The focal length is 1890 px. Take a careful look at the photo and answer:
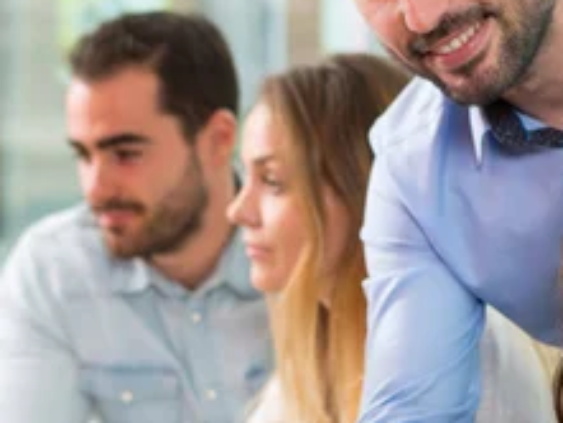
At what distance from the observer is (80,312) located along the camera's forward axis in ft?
9.44

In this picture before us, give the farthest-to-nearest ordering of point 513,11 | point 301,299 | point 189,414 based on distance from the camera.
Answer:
point 189,414
point 301,299
point 513,11

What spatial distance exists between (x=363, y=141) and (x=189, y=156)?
0.57 metres

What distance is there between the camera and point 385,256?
81.1 inches

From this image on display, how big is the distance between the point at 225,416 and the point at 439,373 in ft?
3.24

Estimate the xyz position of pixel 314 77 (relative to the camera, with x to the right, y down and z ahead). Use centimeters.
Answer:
(4, -18, 253)

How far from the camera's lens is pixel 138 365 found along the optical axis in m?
2.89

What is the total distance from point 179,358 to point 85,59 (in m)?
0.51

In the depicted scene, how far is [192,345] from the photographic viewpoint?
292 centimetres

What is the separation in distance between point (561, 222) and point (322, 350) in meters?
0.52

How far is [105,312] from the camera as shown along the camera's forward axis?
2.90 m

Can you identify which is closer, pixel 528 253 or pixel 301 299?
pixel 528 253

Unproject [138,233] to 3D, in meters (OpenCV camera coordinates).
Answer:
(-0.22, 0.03, 2.93)

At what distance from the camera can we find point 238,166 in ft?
10.2

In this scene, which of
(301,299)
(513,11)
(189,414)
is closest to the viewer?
(513,11)

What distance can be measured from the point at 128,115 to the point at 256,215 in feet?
1.64

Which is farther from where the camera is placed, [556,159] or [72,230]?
[72,230]

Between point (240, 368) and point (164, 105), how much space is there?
1.44 feet

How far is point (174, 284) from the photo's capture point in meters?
2.96

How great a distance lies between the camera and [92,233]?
297 cm

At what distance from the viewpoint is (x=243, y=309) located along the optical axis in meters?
2.95

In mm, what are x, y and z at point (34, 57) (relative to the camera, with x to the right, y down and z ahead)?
(-627, -391, 4863)
